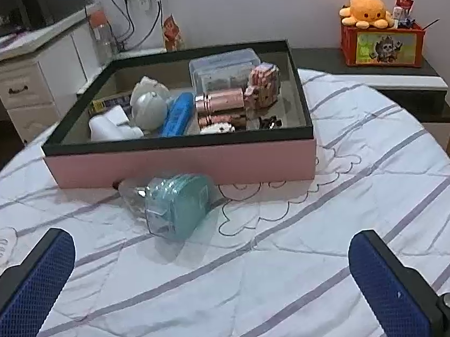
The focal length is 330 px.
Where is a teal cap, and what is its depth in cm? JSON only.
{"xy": [174, 203], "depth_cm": 25.5}
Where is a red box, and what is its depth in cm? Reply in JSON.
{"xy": [383, 43], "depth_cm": 108.4}
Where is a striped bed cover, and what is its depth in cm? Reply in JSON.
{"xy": [242, 308], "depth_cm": 20.8}
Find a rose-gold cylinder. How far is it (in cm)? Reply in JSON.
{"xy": [219, 104], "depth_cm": 36.1}
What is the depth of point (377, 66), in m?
1.142
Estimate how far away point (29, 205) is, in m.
0.327
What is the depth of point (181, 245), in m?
0.263
